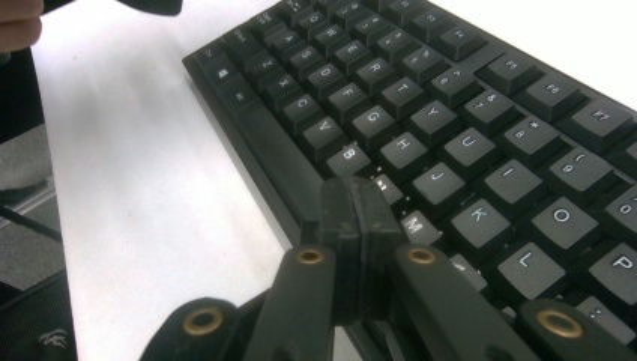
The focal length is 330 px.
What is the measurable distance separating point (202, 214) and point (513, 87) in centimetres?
14.5

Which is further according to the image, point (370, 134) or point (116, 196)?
point (116, 196)

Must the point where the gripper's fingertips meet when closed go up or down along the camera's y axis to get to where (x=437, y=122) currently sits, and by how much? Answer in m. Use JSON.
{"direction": "up", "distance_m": 0.031}

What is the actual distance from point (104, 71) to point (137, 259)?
0.160 metres

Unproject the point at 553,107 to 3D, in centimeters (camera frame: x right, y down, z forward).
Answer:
(8.8, -2.7, 12.0)

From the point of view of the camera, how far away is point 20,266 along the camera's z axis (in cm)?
99.3

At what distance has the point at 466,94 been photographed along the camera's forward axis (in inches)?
5.26

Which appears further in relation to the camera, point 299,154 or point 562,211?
point 299,154

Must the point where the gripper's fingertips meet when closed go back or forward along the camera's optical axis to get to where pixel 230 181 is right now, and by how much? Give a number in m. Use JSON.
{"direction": "forward", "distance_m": 0.048}

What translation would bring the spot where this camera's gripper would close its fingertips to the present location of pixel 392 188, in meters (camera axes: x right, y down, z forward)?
(0.018, -0.006, 0.005)

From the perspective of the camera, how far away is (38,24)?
15.5 centimetres

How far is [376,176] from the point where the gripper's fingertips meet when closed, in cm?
2.0

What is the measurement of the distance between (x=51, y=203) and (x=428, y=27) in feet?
4.256

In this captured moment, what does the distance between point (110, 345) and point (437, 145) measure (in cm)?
15.1

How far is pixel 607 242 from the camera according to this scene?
0.095 meters

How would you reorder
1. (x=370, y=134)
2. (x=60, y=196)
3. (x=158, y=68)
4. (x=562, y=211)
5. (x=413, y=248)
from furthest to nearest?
(x=158, y=68) → (x=60, y=196) → (x=370, y=134) → (x=562, y=211) → (x=413, y=248)

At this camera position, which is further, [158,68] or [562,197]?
[158,68]

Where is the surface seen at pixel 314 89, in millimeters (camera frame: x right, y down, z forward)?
(-1, -44, 155)

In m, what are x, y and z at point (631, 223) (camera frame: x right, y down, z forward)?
(0.092, 0.012, 0.095)

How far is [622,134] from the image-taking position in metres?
0.111

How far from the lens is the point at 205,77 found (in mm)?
182

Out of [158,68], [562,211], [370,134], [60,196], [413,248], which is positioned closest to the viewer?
[413,248]

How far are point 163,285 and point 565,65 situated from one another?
213 millimetres

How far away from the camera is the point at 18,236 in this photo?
1.051 m

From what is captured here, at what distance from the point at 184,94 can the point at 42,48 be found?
0.165 metres

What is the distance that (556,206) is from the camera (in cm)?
10.1

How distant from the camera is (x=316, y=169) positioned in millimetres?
135
